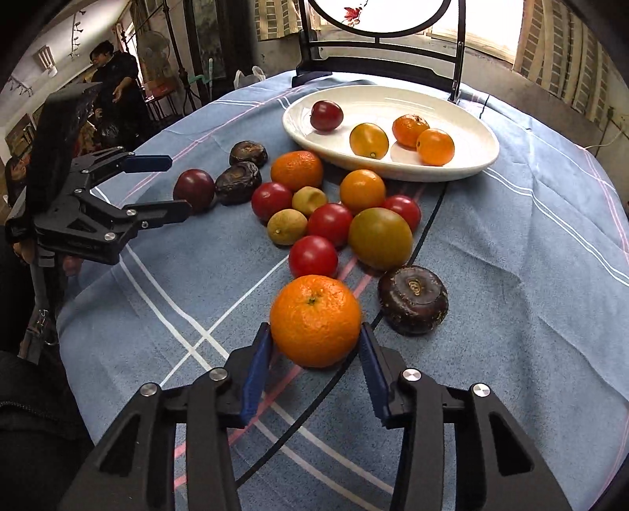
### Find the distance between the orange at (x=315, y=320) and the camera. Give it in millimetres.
Approximately 100 mm.

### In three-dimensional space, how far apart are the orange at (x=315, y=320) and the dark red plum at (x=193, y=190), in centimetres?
Approximately 16.1 cm.

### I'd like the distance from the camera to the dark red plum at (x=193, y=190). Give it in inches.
Approximately 7.2 in.

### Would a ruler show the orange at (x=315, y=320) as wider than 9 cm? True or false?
False.

